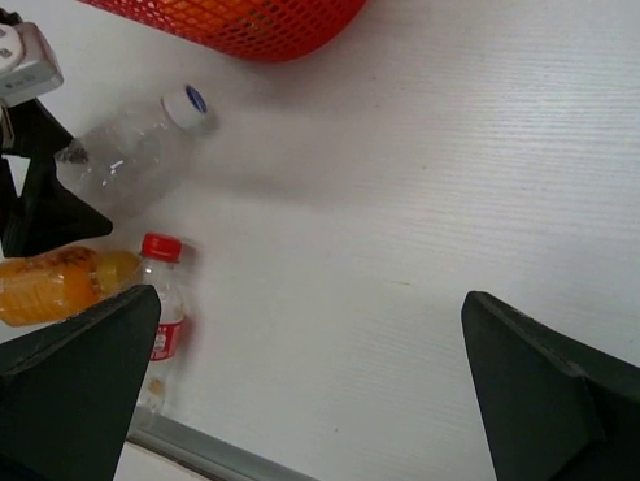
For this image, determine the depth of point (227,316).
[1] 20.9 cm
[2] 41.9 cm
[2] 41.9 cm
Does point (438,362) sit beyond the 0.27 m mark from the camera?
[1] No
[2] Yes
[2] Yes
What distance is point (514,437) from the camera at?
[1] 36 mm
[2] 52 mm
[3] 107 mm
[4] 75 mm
[3] 107 mm
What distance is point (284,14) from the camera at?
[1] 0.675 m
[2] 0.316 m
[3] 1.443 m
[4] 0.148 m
[2] 0.316 m
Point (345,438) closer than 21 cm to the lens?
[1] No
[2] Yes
[1] No
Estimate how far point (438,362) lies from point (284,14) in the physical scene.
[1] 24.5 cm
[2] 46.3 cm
[1] 24.5 cm
